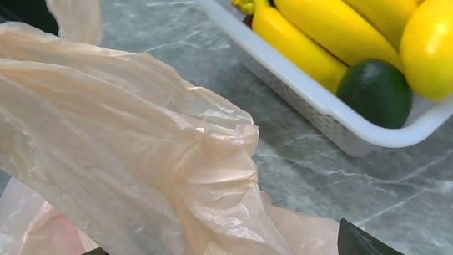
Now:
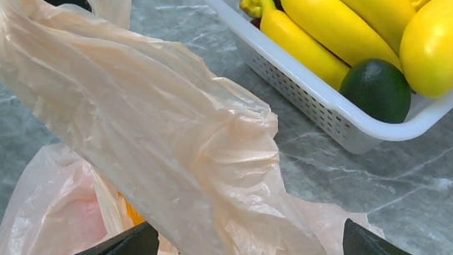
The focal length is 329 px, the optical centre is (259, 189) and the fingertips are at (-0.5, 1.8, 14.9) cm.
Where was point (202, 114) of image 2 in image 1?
[169, 132]
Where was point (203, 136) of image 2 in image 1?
[174, 155]
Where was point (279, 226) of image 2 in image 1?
[261, 251]
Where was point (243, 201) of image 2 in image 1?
[220, 225]
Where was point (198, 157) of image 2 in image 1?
[172, 177]
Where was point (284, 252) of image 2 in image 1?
out of view
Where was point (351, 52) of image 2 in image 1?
[349, 50]
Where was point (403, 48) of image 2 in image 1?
[403, 48]
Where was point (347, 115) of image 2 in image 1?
[343, 121]
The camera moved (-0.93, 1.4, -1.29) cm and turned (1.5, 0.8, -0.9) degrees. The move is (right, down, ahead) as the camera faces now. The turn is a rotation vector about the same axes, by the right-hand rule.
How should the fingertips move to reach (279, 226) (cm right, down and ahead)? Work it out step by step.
Match in image 1: (261, 251)
Lens distortion: small
Corrected for the turn = (261, 251) rotated by (-1.5, -0.8, 0.9) degrees = (255, 260)
Disparity in y = 260 - 226 = 34 px
Pixels from centre = 260 - 189 = 71 px
Depth = (focal length · move down - pixels from centre · move ahead) / disparity = (329 · 1.4 - 71 · (-1.29)) / 34 = (460.6 - (-91.59)) / 34 = 552.19 / 34 = 16.2 cm
Right of the camera = (x - centre x) · depth / focal length = (279 - 259) · 16.2 / 329 = 1.0 cm
Down from the camera = (y - centre y) · depth / focal length = (226 - 189) · 16.2 / 329 = 1.8 cm
From the fingertips = (right, down, depth) - fingertips = (1.0, 1.8, 16.2) - (-0.5, 1.8, 14.9) = (1.5, 0.0, 1.3) cm
Between the fingers? maybe
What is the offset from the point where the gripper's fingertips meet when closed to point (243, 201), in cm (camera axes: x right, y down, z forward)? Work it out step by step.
Match in image 1: (220, 225)
Lens distortion: small
Corrected for the turn = (220, 225) rotated by (-1.5, -0.8, 0.9) degrees = (215, 233)
Disparity in y = 233 - 201 = 32 px
Pixels from centre = 233 - 189 = 44 px
Depth = (focal length · move down - pixels from centre · move ahead) / disparity = (329 · 1.4 - 44 · (-1.29)) / 32 = (460.6 - (-56.76)) / 32 = 517.36 / 32 = 16.2 cm
Right of the camera = (x - centre x) · depth / focal length = (243 - 259) · 16.2 / 329 = -0.8 cm
Down from the camera = (y - centre y) · depth / focal length = (201 - 189) · 16.2 / 329 = 0.6 cm
From the fingertips = (right, down, depth) - fingertips = (-0.8, 0.6, 16.2) - (-0.5, 1.8, 14.9) = (-0.3, -1.2, 1.3) cm
Between the fingers? no
